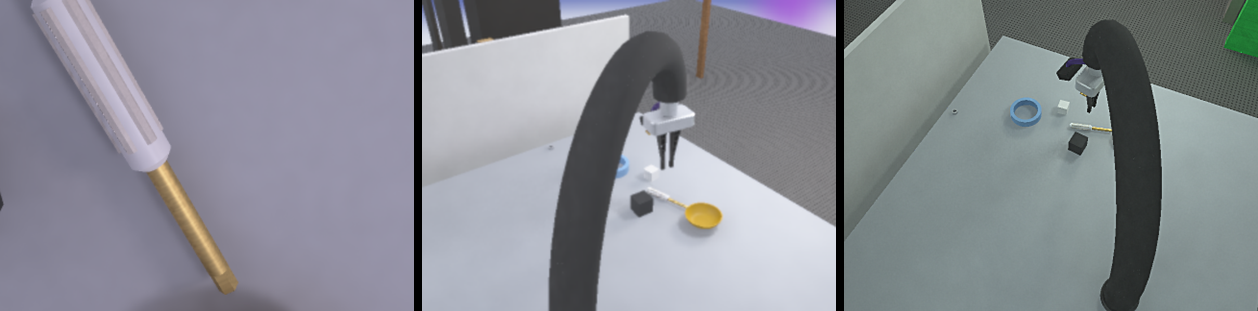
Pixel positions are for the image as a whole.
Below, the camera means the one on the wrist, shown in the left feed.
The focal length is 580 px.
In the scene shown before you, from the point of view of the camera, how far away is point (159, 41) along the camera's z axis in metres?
0.188

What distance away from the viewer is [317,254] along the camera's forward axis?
0.752ft

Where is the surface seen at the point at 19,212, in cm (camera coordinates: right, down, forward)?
(-6.9, 2.1, 21.1)

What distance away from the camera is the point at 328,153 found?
21.0 cm

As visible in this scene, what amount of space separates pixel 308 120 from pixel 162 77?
0.176 ft

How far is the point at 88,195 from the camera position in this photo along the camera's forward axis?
0.690 feet

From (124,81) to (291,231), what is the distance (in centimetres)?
9.0

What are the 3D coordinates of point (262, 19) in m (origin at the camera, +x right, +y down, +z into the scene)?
(0.018, -0.044, 0.187)

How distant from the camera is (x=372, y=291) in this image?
0.239 meters

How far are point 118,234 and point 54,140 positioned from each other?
4.4cm

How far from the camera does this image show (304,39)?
19.1cm

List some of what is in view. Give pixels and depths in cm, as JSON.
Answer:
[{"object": "screwdriver", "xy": [122, 109], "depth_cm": 18.0}]

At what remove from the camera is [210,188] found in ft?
0.698

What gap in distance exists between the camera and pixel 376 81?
19.9 centimetres
